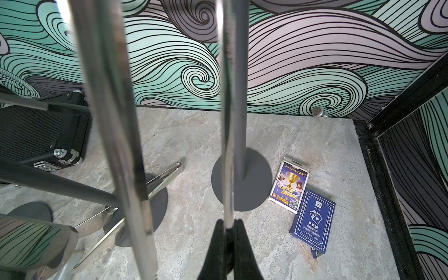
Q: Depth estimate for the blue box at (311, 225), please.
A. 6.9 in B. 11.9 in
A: B. 11.9 in
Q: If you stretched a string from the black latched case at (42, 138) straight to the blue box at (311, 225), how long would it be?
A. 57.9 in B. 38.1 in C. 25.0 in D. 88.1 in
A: C. 25.0 in
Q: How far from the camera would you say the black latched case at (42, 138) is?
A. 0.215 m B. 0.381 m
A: B. 0.381 m
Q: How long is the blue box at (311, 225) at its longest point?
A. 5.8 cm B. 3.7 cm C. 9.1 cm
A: C. 9.1 cm
